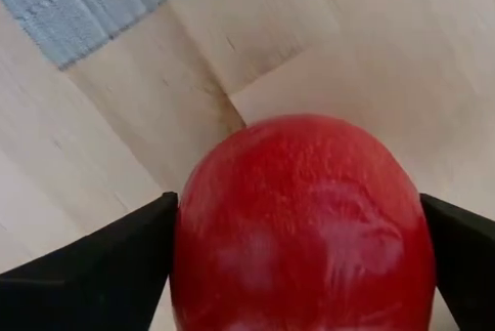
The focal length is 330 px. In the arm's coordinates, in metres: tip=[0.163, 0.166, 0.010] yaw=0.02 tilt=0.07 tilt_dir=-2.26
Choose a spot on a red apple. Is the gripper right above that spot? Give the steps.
Red apple: pixel (301, 222)
Going straight down, the gripper lands at: (302, 205)
Offset right in the image ~ -0.002 m
Offset up in the image ~ 0.017 m, after correcting for the viewing angle (in raw pixels, the point is below the landing spot)
Image right, in the arm's axes = (cos(yaw), sin(yaw)) = (cos(0.02), sin(0.02)) = (1.000, 0.020)
Image up, in the arm's axes = (-sin(yaw), cos(yaw)) = (-0.020, 1.000)
Move = offset right * image right + offset up * image up = -0.002 * (1.000, 0.020) + 0.017 * (-0.020, 1.000) = (-0.002, 0.017) m
Goal = tip + move = (0.163, 0.166) + (-0.002, 0.017) = (0.161, 0.183) m
Distance to move = sqrt((-0.002)**2 + 0.017**2) = 0.017 m
Lined up (within 0.02 m)? 0.017 < 0.02, so yes
